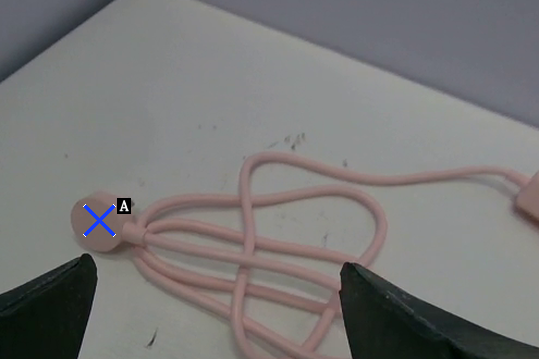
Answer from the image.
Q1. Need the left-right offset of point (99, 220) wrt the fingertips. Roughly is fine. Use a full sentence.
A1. The horizontal offset in the image from the tool tip to point (99, 220) is 80 mm left.

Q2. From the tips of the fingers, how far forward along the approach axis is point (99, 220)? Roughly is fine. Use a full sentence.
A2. In the gripper's forward direction, the gap from the tips to point (99, 220) measures 88 mm.

